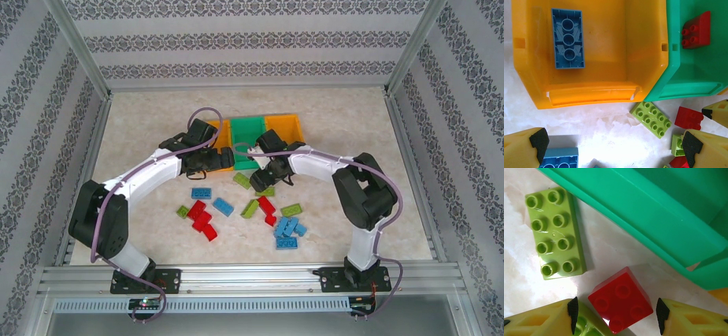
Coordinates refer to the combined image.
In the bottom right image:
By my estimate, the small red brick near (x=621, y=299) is 9 centimeters from the camera.
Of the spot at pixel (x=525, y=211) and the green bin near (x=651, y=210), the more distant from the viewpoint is the spot at pixel (x=525, y=211).
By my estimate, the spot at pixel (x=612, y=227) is 10 centimeters from the camera.
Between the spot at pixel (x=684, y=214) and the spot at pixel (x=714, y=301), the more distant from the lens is the spot at pixel (x=714, y=301).
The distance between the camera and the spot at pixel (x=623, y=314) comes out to 9 centimeters.
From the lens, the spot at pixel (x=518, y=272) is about 12 centimeters away.
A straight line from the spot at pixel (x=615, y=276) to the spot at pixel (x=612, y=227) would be 4 centimeters long.
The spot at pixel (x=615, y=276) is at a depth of 9 centimeters.
